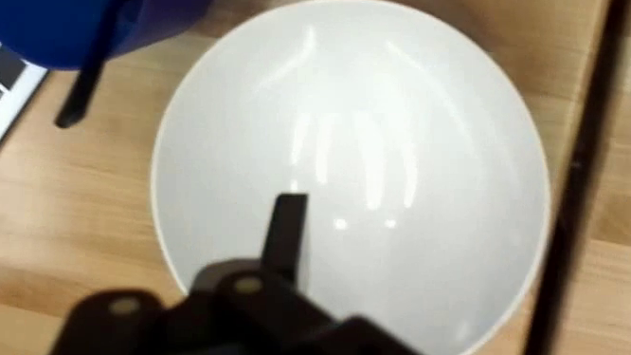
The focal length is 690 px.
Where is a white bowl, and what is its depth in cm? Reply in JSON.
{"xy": [354, 170], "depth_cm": 35.5}
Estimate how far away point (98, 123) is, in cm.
39.3
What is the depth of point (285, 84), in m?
0.330
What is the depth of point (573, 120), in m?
0.354
